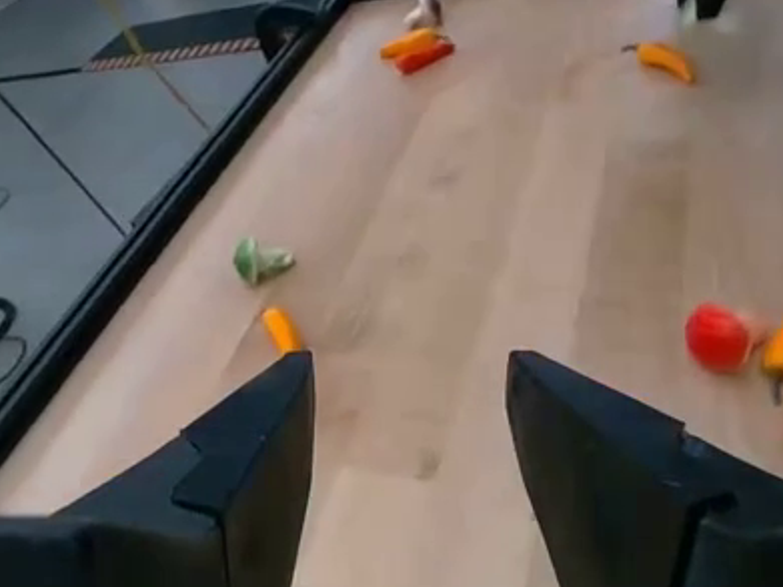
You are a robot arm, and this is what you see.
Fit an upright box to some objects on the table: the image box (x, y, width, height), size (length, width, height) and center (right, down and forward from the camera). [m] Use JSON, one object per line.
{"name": "red tomato", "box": [685, 303, 70, 70], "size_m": [0.025, 0.019, 0.026], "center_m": [0.140, 0.022, 0.288]}

